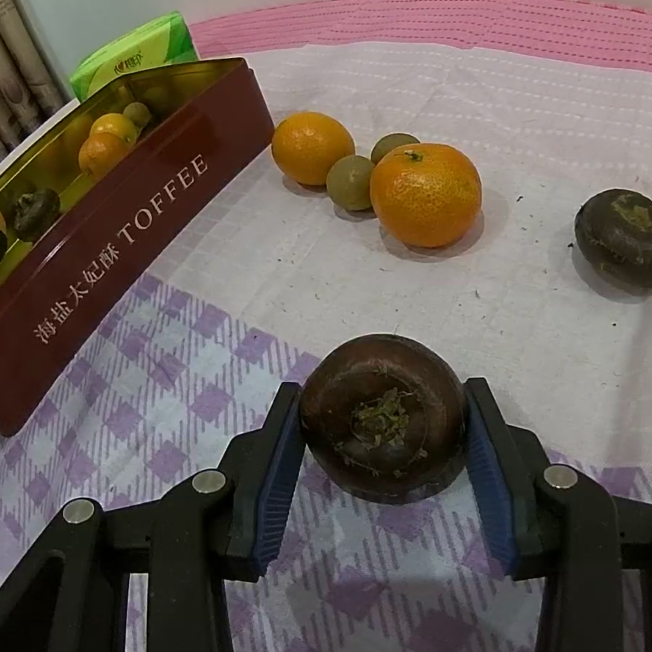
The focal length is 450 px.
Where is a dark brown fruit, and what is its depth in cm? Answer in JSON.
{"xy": [382, 407], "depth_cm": 10.0}
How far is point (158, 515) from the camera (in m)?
0.062
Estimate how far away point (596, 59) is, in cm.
25.3
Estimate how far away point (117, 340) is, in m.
0.171
